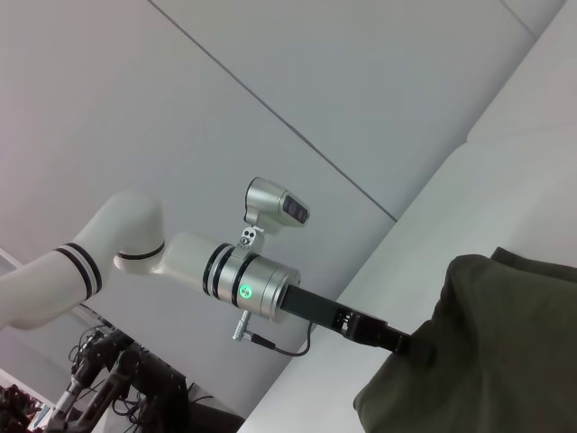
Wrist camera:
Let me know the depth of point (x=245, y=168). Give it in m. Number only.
0.836

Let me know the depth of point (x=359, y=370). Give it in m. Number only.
0.650

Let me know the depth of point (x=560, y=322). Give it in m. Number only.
0.435

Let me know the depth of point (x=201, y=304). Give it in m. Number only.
0.833

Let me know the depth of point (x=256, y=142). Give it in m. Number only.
0.837

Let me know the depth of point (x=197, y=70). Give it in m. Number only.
0.814

